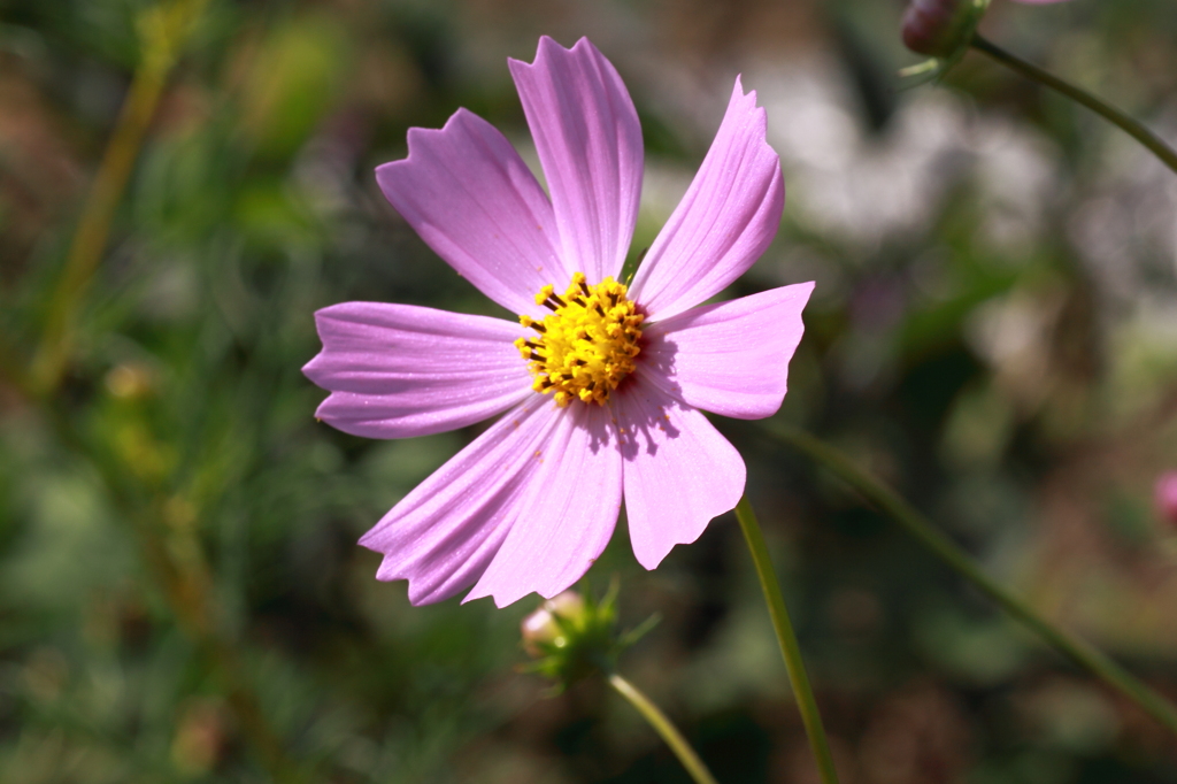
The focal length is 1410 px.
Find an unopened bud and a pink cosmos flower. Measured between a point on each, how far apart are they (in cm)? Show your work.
Unopened bud: pixel (577, 636), depth: about 17.6 cm
Pink cosmos flower: pixel (568, 339), depth: about 18.8 cm
Gap across the image: about 3.7 cm
Depth gap = 18.8 - 17.6 = 1.2 cm
Straight-line distance = sqrt(gap across the image^2 + depth gap^2) = sqrt(3.7^2 + 1.2^2) = 3.9 cm
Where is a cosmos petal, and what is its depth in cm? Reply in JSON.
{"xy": [584, 151], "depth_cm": 18.3}
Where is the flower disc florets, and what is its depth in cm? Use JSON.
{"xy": [583, 340], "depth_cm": 18.7}
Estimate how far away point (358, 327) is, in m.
0.183
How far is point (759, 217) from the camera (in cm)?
16.1
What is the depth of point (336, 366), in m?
0.181
